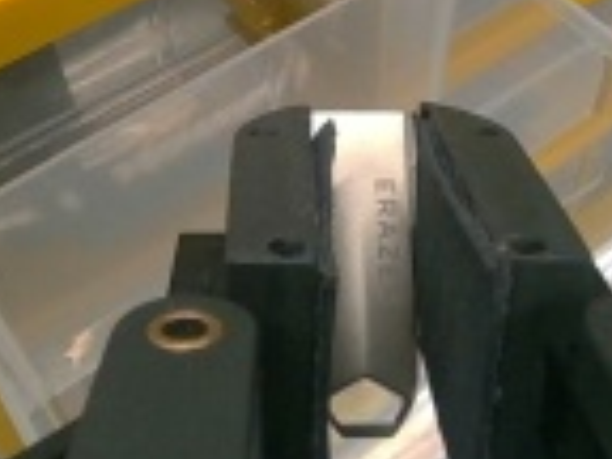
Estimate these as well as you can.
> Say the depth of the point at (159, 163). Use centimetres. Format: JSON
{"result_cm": 17.0}
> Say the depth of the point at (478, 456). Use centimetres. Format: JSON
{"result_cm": 8.5}
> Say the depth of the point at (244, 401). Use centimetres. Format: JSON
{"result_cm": 6.6}
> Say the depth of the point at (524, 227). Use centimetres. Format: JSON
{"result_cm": 8.3}
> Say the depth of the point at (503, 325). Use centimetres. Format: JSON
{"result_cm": 7.9}
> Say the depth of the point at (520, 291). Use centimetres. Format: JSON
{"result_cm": 7.8}
